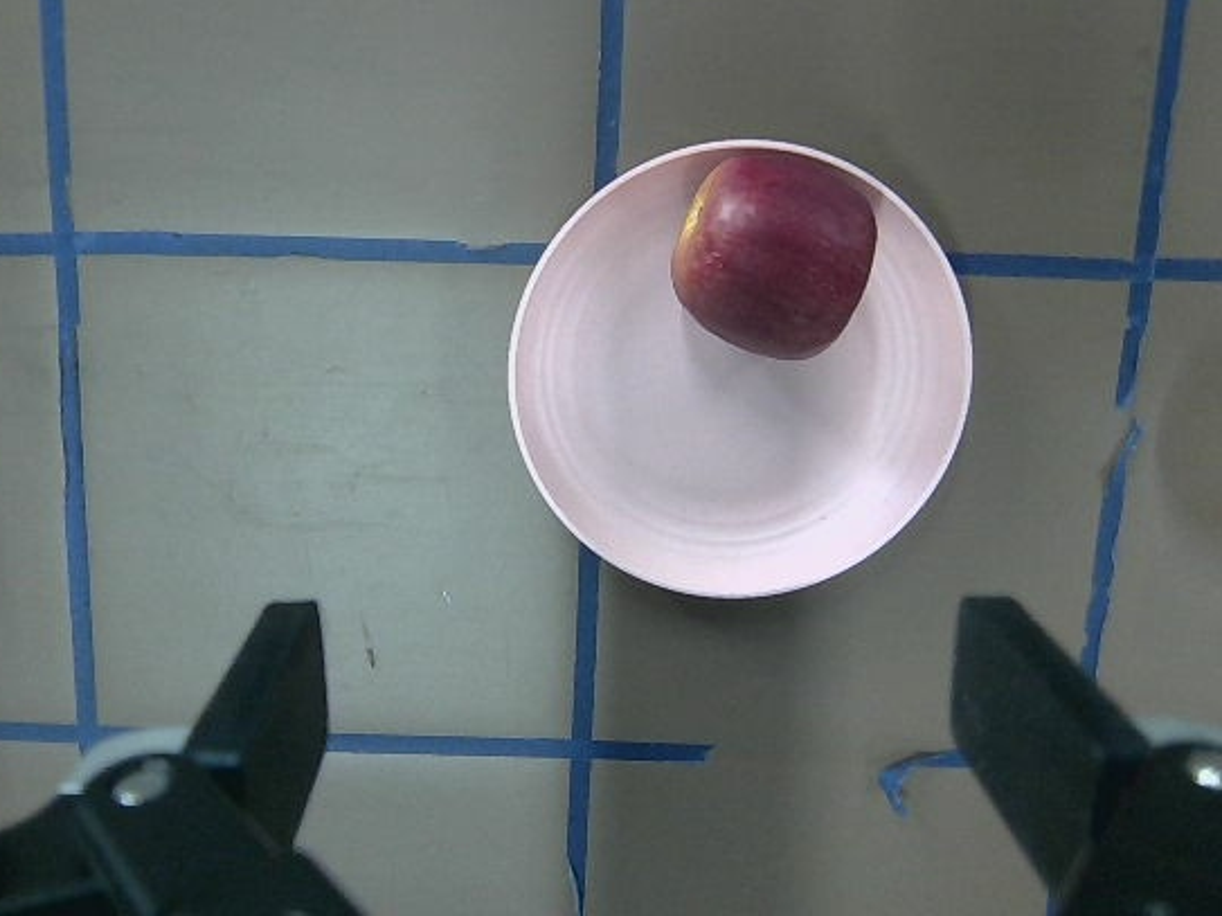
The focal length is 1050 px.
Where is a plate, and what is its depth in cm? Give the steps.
Pixel: (719, 471)
Edge pixels: (509, 369), (971, 369)
Apparent size = 971 - 509 = 462 px
Real size ~ 19.7 cm
Depth = focal length * real size / apparent size = 1050 * 19.7 / 462 = 44.8 cm
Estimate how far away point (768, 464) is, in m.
0.477
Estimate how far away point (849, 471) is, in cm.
47.4
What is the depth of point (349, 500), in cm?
49.0
